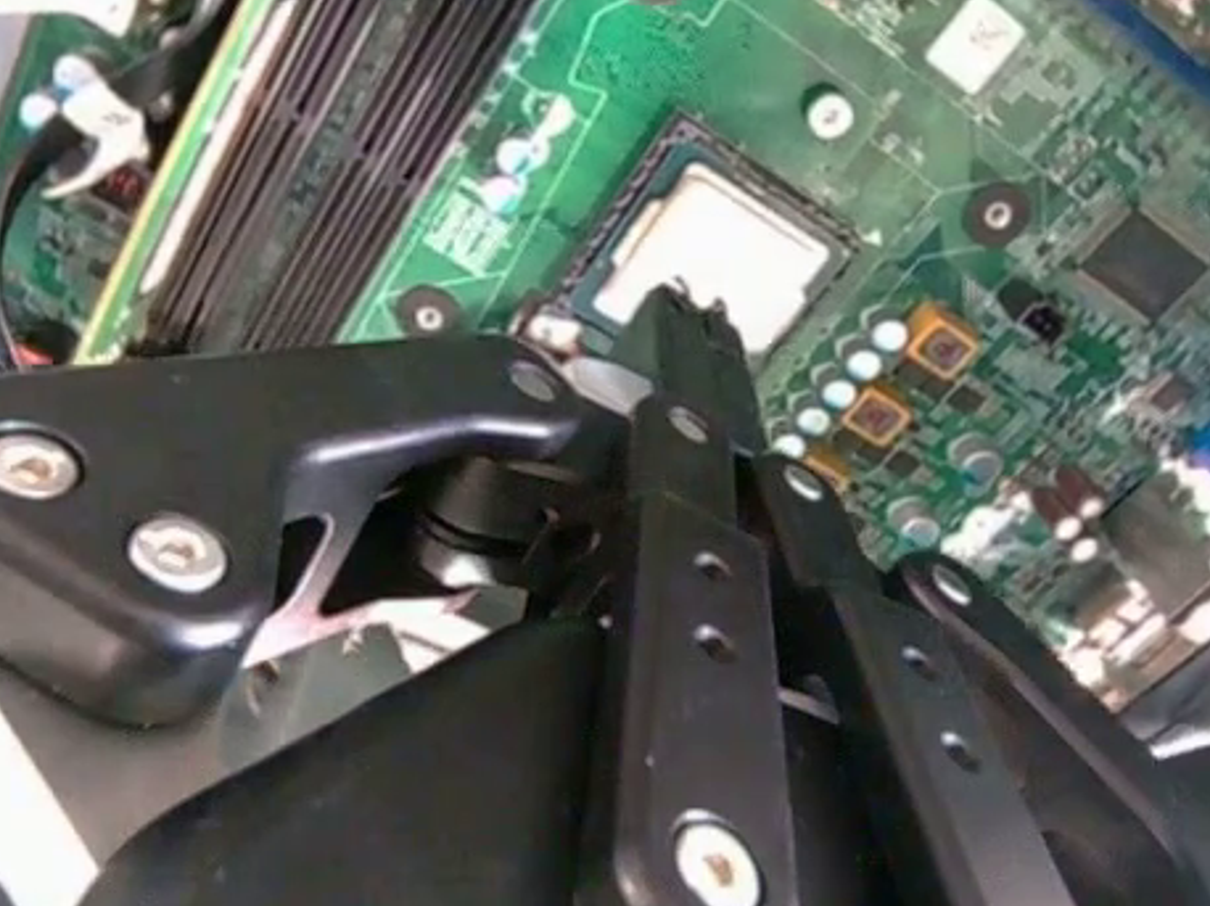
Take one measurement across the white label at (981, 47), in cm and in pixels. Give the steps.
Actual size: about 1.1 cm
Opposite edges: (951, 23), (1002, 65)
Apparent size = sqrt((1002 - 951)^2 + (65 - 23)^2) = 66 px
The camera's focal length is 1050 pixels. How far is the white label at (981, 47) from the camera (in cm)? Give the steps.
Distance = focal length * actual size / apparent size = 1050 * 1.1 / 66 = 17.5 cm
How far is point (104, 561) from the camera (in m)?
0.07
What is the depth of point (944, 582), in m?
0.12
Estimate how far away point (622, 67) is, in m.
0.18
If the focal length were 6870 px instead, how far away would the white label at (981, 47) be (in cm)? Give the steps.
Distance = focal length * actual size / apparent size = 6870 * 1.1 / 66 = 114.5 cm
